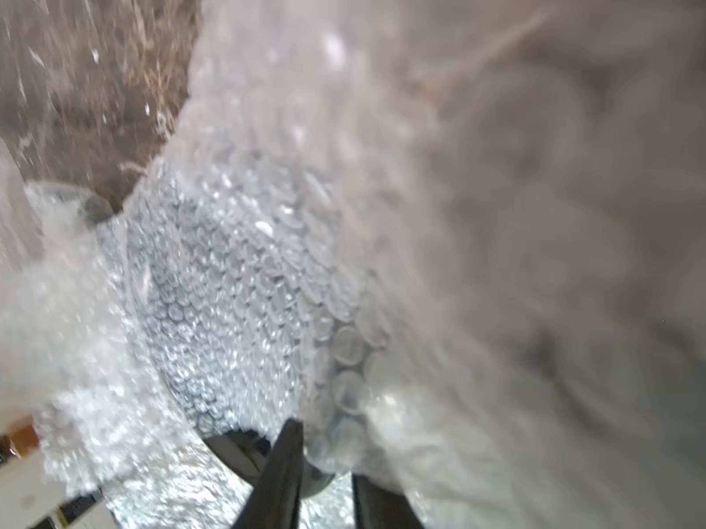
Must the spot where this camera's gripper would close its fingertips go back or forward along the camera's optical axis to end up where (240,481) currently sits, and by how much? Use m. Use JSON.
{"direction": "forward", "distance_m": 0.065}

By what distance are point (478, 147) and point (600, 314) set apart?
4.5 centimetres

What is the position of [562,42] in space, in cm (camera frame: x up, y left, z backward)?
(4.2, -4.2, -6.4)

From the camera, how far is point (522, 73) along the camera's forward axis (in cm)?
6.9

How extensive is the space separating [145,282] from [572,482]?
0.184 metres

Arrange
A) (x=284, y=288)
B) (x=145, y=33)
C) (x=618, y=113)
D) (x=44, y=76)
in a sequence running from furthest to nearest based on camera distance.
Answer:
1. (x=44, y=76)
2. (x=145, y=33)
3. (x=284, y=288)
4. (x=618, y=113)

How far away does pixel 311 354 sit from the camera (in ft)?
0.338

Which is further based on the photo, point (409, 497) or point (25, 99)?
point (25, 99)

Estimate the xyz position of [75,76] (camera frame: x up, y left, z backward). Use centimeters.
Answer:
(11.5, 18.1, -17.5)

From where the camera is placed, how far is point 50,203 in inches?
6.60

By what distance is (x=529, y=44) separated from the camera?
0.220ft

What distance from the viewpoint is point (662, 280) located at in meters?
0.067

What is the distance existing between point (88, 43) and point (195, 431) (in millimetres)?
216

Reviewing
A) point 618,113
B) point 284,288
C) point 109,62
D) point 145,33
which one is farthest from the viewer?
point 109,62

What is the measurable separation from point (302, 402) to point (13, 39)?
353 mm

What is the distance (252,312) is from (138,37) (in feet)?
0.450

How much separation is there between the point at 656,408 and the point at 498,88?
77mm

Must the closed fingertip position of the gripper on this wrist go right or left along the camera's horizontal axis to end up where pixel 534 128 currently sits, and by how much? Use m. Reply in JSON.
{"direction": "right", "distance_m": 0.049}

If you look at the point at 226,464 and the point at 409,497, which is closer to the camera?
the point at 409,497

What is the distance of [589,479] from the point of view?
8.4cm

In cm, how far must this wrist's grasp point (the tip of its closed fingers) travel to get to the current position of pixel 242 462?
7.4

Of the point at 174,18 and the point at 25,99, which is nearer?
the point at 174,18

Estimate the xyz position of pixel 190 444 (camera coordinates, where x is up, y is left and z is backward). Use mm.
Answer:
(-95, 93, -161)

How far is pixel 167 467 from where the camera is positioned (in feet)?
0.563

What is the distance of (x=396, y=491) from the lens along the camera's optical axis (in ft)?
0.216

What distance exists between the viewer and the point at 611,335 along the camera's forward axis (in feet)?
0.242

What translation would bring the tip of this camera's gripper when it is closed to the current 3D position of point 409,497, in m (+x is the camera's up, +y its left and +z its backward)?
(0.004, -0.020, 0.031)
